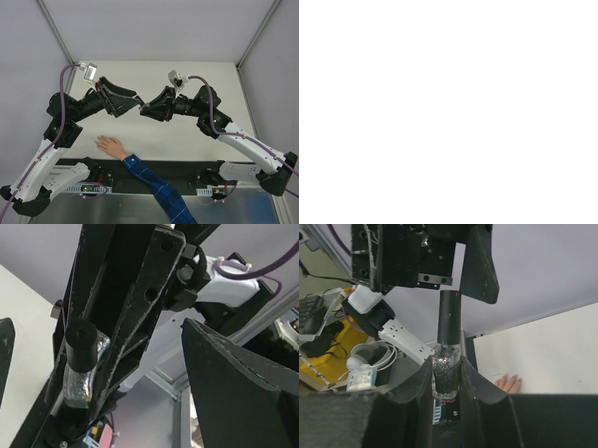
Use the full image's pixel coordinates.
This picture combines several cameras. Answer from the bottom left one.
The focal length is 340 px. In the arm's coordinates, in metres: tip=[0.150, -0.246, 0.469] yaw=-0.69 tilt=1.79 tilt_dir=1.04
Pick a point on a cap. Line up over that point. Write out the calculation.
Cap: pixel (82, 336)
Spot straight below the gripper: (91, 331)
Offset right in the image ≈ -0.003 m
Offset up in the image ≈ -0.003 m
Image right, in the arm's axes = (cos(yaw), sin(yaw)) = (cos(-0.69), sin(-0.69)) = (0.771, -0.637)
Image up, in the arm's axes = (-sin(yaw), cos(yaw)) = (0.637, 0.771)
Move = offset right * image right + offset up * image up = -0.003 * (0.771, -0.637) + (-0.003) * (0.637, 0.771) = (-0.004, 0.000) m
Goal = tip + move = (0.150, -0.246) + (-0.004, 0.000) = (0.146, -0.246) m
Distance to move = sqrt((-0.004)^2 + 0.000^2) = 0.004 m
Lined up to begin with (within 0.02 m)? 0.004 < 0.02, so yes
